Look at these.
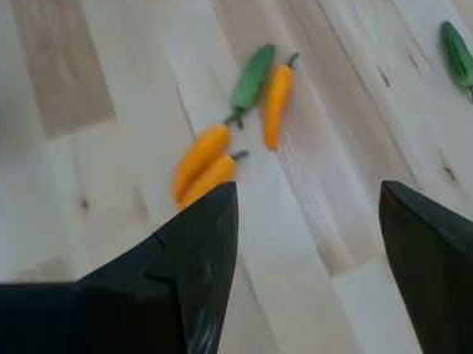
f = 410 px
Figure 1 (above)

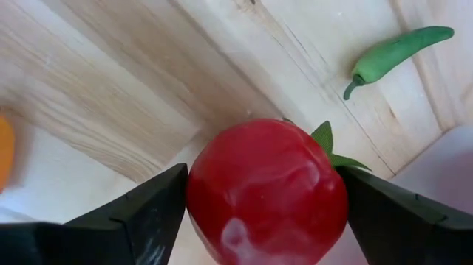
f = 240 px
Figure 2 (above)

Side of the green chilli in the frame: right.
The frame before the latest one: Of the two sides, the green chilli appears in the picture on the right.
